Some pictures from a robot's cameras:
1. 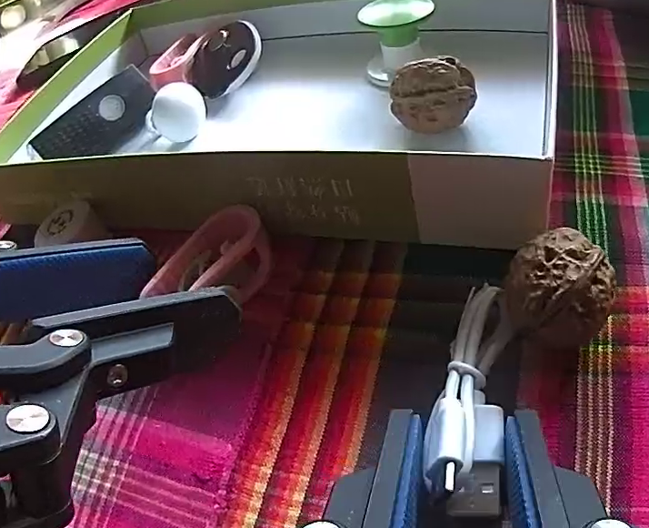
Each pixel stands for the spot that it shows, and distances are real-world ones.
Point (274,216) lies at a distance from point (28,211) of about 12.5 centimetres.
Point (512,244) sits 15.3 centimetres from the camera.
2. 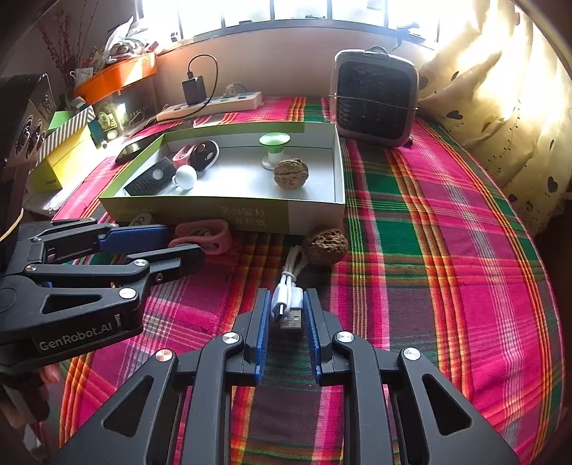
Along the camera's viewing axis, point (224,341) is 7.5 centimetres out.
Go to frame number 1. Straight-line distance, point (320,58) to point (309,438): 18.9 centimetres.
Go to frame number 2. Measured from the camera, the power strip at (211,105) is 38.7 centimetres away.
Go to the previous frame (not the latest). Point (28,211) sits 22.0 centimetres from the camera.
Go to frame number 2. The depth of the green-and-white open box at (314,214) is 14.6 centimetres.
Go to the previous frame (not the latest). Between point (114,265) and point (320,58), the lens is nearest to point (114,265).
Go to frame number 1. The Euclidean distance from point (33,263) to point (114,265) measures 2.5 centimetres.
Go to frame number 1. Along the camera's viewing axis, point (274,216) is 17.4 centimetres out.
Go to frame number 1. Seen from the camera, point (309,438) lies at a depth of 13.5 centimetres.
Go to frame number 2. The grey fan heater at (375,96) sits 21.3 centimetres from the camera.
